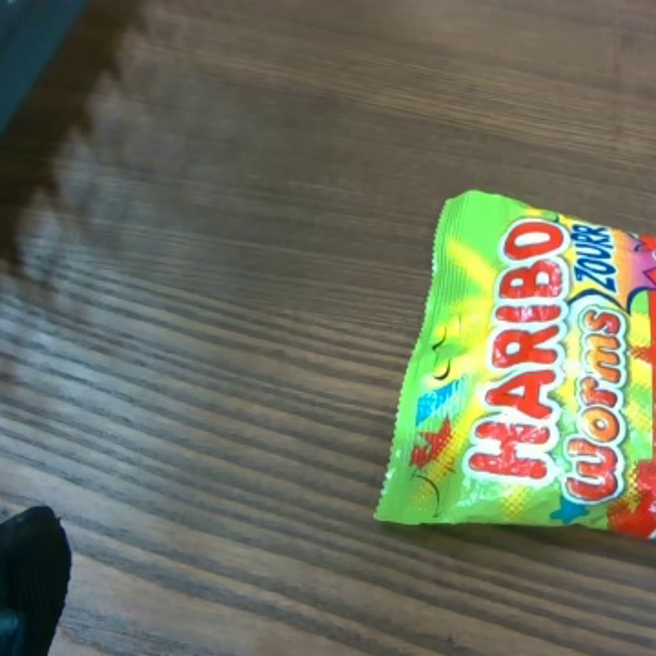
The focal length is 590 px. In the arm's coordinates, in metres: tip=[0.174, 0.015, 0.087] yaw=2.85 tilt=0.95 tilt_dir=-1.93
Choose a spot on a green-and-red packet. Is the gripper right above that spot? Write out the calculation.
Green-and-red packet: pixel (647, 376)
Where the gripper would land: (344, 588)
Gap right in the image ≈ 0.092 m
Gap up in the image ≈ 0.059 m
Image right, in the arm's axes = (cos(yaw), sin(yaw)) = (cos(2.85), sin(2.85)) = (-0.958, 0.287)
Image up, in the arm's axes = (-sin(yaw), cos(yaw)) = (-0.287, -0.958)
Move = gap right · image right + gap up · image up = 0.092 · (-0.958, 0.287) + 0.059 · (-0.287, -0.958) = (-0.105, -0.030) m
Target = tip + move = (0.174, 0.015) + (-0.105, -0.030) = (0.069, -0.015) m
Length of the move = √((-0.105)² + (-0.030)²) = 0.109 m
Lined up (within 0.02 m)? 0.109 ≥ 0.02, so no
